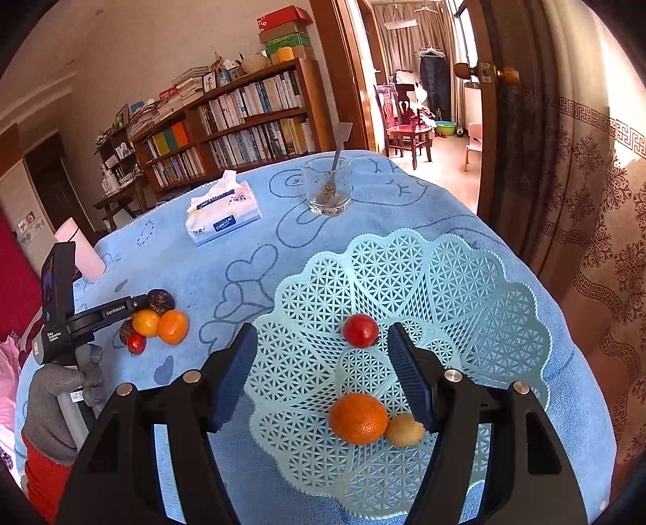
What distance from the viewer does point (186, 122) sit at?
1.325 m

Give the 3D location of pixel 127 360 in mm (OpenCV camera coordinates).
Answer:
(-250, 125, 233)

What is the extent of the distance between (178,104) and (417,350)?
176.1 centimetres

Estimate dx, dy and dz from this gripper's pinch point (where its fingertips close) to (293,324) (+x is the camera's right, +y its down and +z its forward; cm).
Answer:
(-2.3, 1.4, 7.3)

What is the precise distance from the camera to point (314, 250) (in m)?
0.312

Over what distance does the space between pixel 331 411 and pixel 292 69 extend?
1309 millimetres

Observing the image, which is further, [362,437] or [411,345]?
[362,437]

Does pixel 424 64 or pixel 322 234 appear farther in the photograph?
pixel 424 64

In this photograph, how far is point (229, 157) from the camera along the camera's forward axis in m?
1.413

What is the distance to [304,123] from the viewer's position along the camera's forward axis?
3.637 feet

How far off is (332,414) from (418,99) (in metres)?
3.103

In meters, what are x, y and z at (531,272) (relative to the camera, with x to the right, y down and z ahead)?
(0.209, 0.008, 0.180)

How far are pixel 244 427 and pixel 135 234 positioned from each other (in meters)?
0.538

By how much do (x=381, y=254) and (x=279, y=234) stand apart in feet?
0.578

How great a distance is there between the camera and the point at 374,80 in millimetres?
2161

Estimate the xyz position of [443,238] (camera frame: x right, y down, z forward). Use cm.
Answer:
(10.6, -2.2, 19.3)

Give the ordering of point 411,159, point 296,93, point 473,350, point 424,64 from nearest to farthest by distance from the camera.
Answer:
point 473,350
point 296,93
point 411,159
point 424,64

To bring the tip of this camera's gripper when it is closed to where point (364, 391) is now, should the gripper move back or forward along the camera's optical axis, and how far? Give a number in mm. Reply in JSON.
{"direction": "forward", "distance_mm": 43}

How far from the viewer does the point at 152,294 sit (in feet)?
0.869

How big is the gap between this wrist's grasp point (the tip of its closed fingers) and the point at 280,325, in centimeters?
7.5

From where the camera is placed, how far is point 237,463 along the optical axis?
0.466ft

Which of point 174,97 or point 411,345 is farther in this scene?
point 174,97

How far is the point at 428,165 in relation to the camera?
2.401 m

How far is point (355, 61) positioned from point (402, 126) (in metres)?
1.683

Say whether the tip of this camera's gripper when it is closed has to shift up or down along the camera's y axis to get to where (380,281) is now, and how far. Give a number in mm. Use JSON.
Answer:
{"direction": "up", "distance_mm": 21}

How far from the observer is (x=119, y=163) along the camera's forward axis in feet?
5.772

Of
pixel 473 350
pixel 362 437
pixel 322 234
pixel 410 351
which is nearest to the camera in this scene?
pixel 410 351
